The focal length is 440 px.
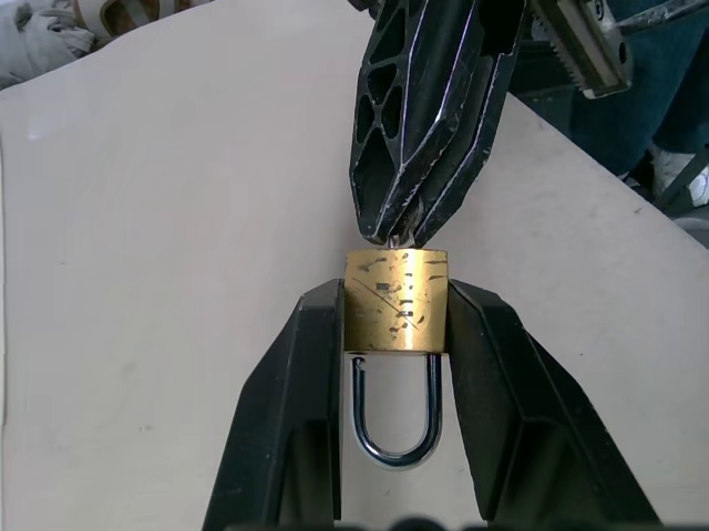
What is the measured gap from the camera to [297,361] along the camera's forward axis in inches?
2.67

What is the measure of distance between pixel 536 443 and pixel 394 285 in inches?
1.53

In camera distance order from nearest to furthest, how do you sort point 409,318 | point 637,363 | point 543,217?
1. point 409,318
2. point 637,363
3. point 543,217

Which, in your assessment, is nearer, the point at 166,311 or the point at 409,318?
the point at 409,318

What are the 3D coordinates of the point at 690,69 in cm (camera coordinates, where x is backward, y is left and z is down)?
(-60.1, -46.3, -27.4)

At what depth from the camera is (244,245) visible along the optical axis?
0.273 metres

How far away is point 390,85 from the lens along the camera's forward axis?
100 mm

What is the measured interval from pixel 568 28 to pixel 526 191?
166 millimetres

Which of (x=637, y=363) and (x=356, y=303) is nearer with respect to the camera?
(x=356, y=303)

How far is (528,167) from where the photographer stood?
270 mm

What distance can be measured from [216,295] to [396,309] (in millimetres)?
190

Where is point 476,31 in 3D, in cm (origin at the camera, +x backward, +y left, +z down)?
(-9.1, -2.5, -4.9)

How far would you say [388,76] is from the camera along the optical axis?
0.100 metres

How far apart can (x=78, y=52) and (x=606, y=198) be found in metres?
0.814

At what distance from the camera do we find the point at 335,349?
7.2 centimetres

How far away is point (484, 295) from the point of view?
87 mm

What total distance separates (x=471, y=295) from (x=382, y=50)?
0.062m

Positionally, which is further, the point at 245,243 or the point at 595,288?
the point at 245,243

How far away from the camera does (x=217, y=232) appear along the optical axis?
0.282 metres

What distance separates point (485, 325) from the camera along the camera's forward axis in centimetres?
7.5

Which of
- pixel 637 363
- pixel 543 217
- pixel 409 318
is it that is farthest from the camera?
pixel 543 217

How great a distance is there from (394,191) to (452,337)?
1.30 inches

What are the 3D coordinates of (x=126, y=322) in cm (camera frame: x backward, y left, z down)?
(-25.5, 13.3, 3.3)
